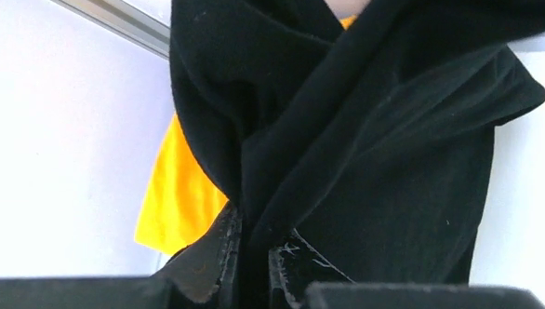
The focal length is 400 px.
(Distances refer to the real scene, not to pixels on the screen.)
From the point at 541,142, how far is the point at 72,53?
451 millimetres

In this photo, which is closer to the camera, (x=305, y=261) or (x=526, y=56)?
(x=305, y=261)

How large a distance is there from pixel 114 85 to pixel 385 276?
39.3cm

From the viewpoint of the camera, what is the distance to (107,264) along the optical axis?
1.643ft

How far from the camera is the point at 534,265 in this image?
28.6 centimetres

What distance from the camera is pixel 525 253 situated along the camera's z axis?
29.1 cm

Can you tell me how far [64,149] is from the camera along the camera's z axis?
438 mm

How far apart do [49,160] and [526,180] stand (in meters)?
0.450

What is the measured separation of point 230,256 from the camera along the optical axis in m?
0.090

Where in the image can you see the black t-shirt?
[367, 116]

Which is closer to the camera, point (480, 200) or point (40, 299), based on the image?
point (40, 299)

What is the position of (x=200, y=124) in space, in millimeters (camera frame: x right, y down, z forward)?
(-23, -10, 128)

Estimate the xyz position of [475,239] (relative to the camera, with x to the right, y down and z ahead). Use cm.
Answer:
(15.5, 6.5, 30.7)

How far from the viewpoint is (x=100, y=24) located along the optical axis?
44.9 centimetres

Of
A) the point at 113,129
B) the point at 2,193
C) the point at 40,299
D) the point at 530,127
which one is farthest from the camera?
the point at 113,129

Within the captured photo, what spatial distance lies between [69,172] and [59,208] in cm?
4.1

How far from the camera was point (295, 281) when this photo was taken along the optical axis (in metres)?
0.075

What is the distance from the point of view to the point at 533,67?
1.027 feet
